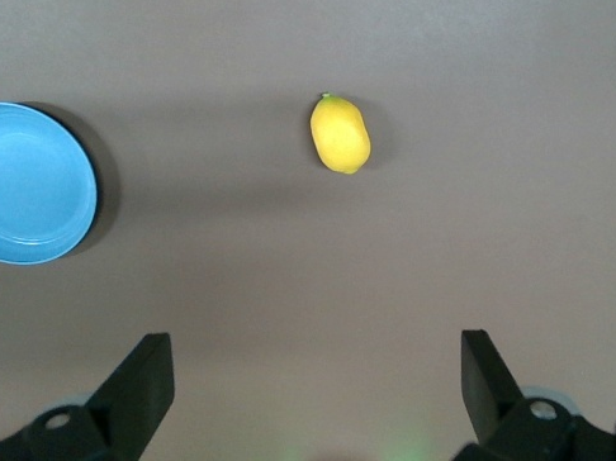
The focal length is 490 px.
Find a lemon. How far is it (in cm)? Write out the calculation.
Pixel: (340, 134)
Edges: (325, 92), (352, 173)
Size in the image = sqrt((352 - 325)^2 + (173 - 92)^2) = 85 px
Real size: about 9.5 cm
Depth = focal length * real size / size in the image = 490 * 9.5 / 85 = 54.8 cm
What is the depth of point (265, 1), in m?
0.55
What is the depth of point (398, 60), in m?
0.56
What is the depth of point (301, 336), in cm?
64.2
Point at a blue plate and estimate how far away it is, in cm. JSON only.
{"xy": [19, 183], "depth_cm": 58.6}
